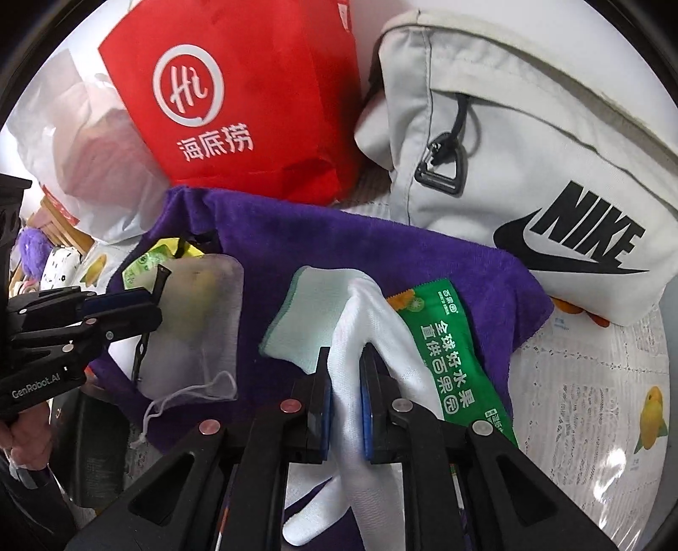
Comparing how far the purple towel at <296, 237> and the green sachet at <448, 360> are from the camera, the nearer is the green sachet.
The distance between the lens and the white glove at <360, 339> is one hundred fifteen millimetres.
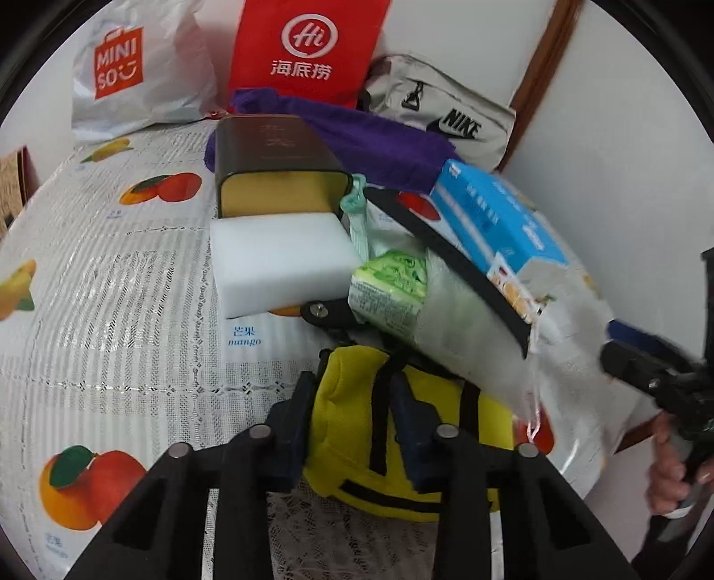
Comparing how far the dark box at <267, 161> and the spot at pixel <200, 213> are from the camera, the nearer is the dark box at <267, 161>.
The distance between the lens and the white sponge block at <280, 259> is one hundred thirty-three millimetres.
